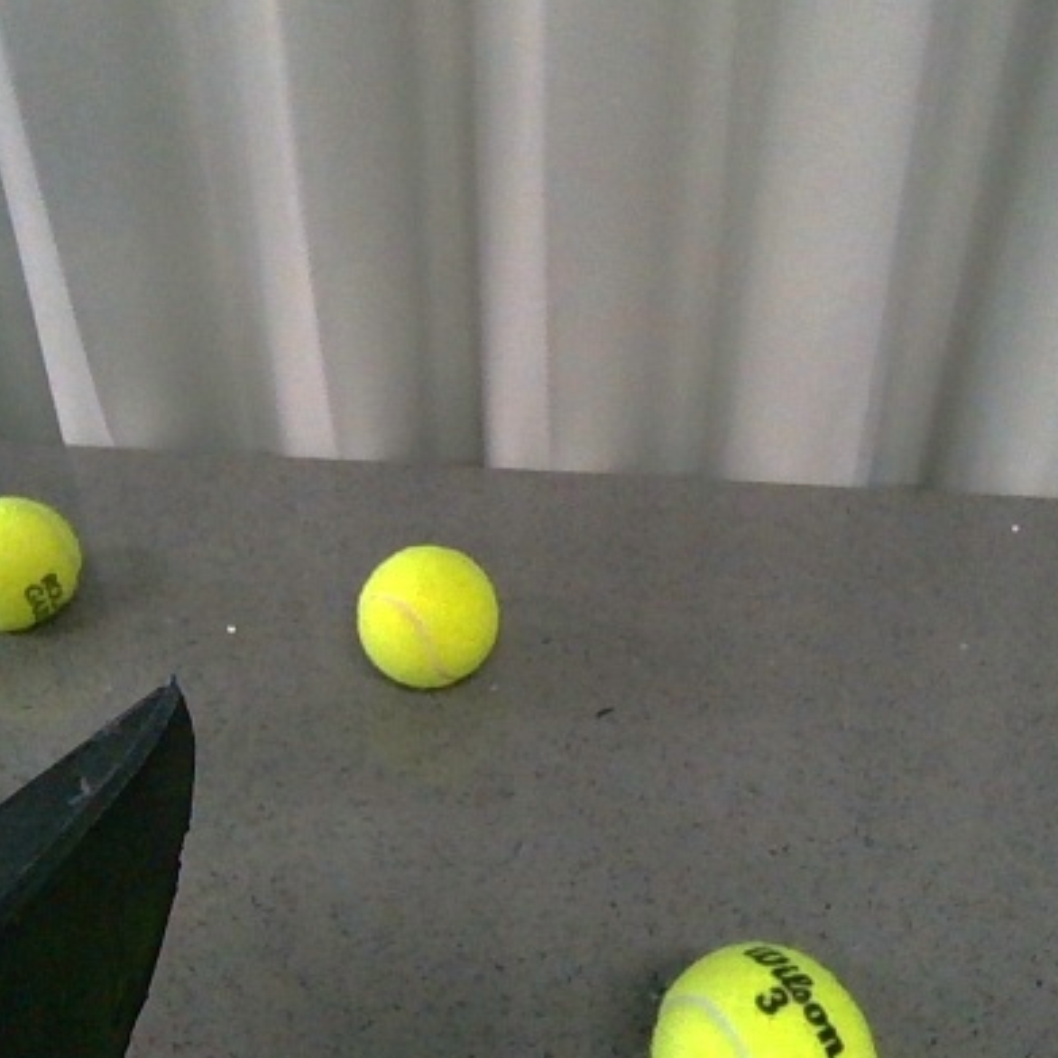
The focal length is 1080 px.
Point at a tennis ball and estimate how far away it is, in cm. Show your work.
Location: (761, 1037)
Endpoints: (656, 1030), (867, 1030)
Size in pixels = 867 - 656 = 211 px
Actual size ≈ 6.3 cm
Distance = focal length * actual size / size in pixels = 1080 * 6.3 / 211 = 32.2 cm
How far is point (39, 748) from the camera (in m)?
0.49
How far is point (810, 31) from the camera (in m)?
0.57
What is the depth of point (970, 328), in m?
0.69
